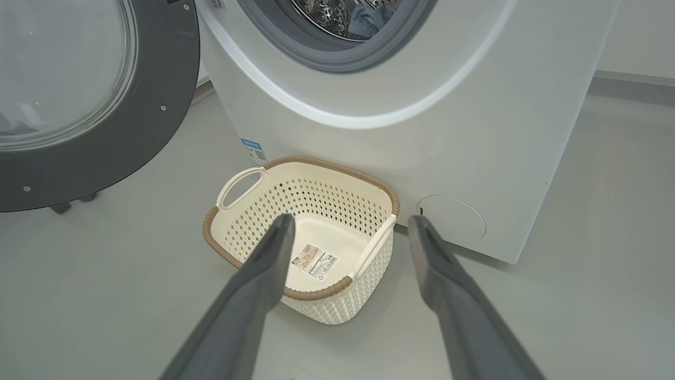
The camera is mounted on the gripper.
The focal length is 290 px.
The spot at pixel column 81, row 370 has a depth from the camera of 17 in.
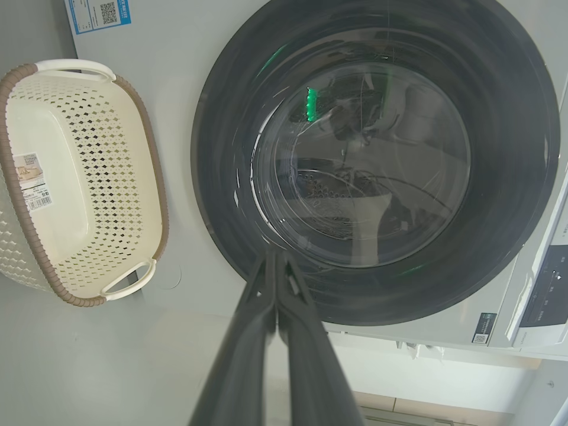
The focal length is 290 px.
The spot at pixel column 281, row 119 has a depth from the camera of 17 in.
